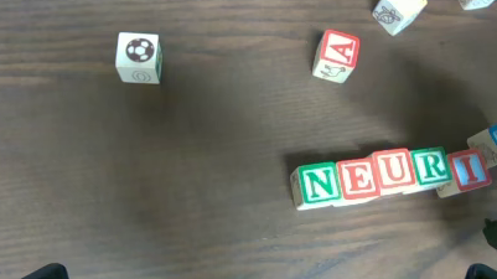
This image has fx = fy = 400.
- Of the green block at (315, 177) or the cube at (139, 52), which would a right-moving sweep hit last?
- The green block
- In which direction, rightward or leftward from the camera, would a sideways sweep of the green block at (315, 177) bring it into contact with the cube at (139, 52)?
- Leftward
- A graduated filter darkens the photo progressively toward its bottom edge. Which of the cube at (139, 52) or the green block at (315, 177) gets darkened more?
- The green block
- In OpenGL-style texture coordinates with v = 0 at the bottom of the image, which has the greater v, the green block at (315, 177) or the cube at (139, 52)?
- The cube
